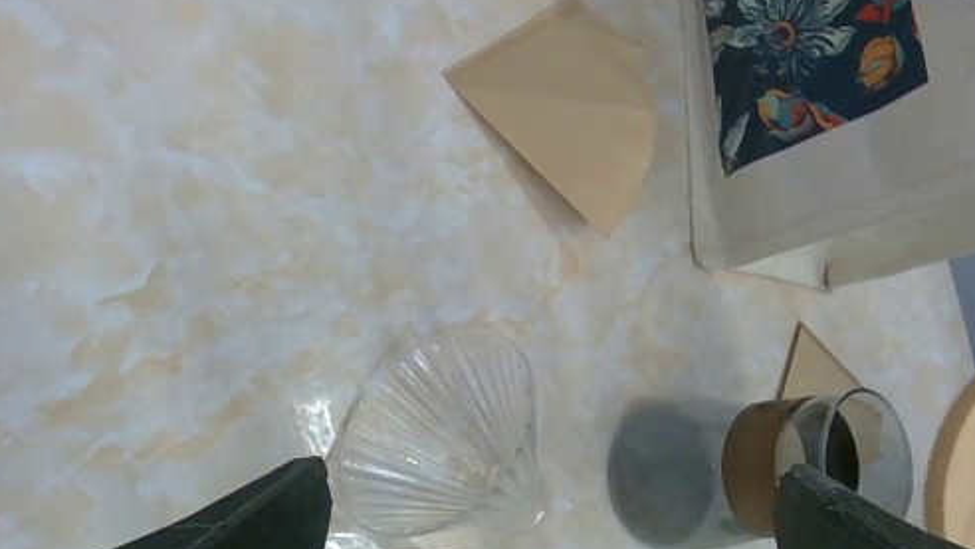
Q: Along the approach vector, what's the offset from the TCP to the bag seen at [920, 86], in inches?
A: 11.0
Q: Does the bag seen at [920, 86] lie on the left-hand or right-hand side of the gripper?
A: right
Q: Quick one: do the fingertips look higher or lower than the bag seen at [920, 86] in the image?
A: lower
